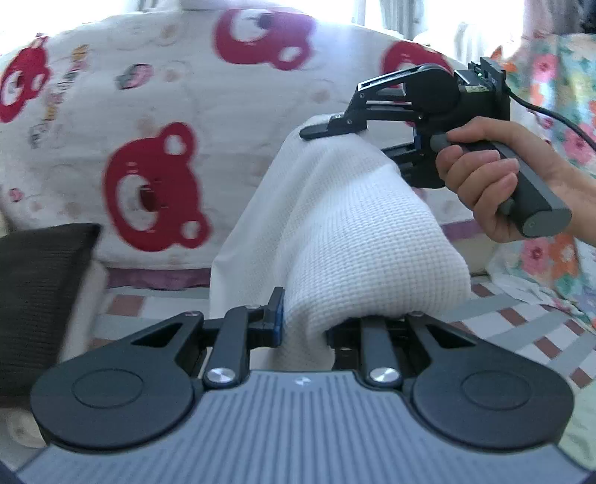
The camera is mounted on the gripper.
Query: in the picture how much farther away the spot at column 132, row 31 is than the spot at column 454, row 375
I need it in cm.
Result: 32.7
Query: in the picture how much farther away the spot at column 78, row 131 is than the spot at column 403, row 242
I need it in cm.
Result: 28.4
Query: in the picture how much farther away the spot at column 143, row 177 is than the spot at column 480, row 414
I need it in cm.
Result: 40.9
Query: What distance separates the spot at column 423, row 159 from the camera, in cm?
Result: 24.0
Query: Determine the distance from the spot at column 480, row 414 to the spot at column 143, row 177. I need it in cm.
Result: 54.8
Query: The spot at column 132, row 31 is how far from the spot at column 403, row 242, in cm?
Result: 64.5
